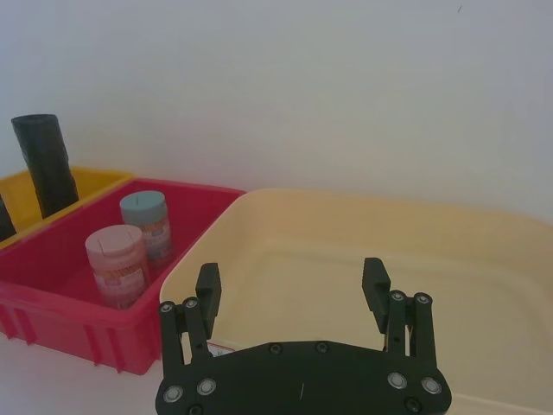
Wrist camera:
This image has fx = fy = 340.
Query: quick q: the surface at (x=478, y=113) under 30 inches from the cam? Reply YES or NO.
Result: YES.
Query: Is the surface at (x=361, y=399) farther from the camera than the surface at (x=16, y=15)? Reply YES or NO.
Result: NO.
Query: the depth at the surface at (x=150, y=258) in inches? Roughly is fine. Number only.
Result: 15
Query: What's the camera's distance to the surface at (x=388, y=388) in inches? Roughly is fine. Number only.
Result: 4
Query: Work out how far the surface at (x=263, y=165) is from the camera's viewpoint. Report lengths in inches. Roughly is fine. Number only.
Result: 18
